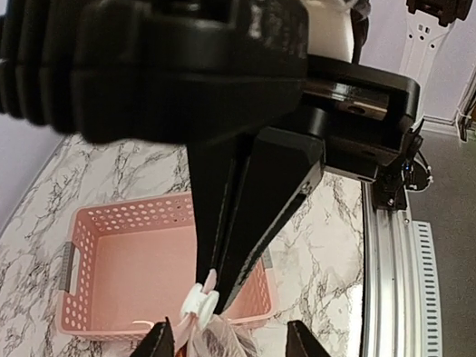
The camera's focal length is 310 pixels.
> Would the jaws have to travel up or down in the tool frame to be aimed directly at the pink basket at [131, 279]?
down
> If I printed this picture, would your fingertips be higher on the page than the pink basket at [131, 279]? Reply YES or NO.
NO
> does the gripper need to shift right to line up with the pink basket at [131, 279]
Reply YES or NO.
NO
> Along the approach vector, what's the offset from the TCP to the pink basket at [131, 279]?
0.283 meters
